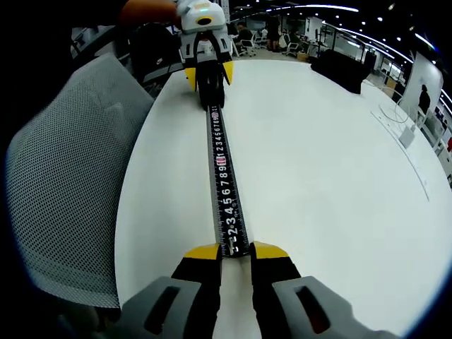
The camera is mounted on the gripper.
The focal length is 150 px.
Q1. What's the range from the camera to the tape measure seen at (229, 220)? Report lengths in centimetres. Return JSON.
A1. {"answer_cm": 12.9}

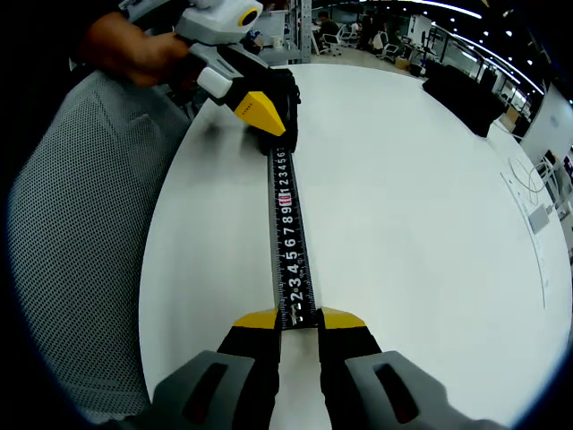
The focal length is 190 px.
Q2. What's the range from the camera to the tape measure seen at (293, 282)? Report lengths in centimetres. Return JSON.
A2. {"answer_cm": 12.3}

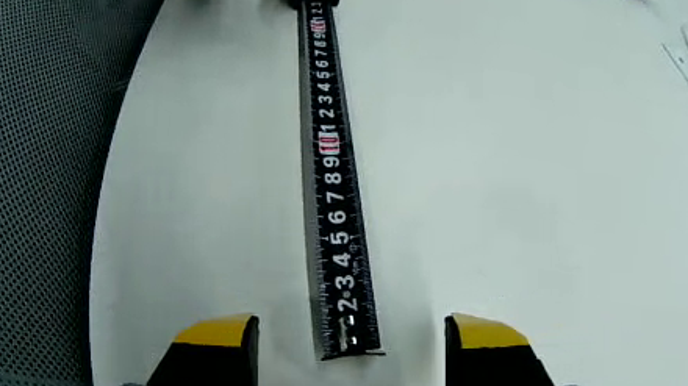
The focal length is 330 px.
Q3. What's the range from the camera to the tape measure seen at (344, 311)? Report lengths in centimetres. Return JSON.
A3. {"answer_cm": 12.6}

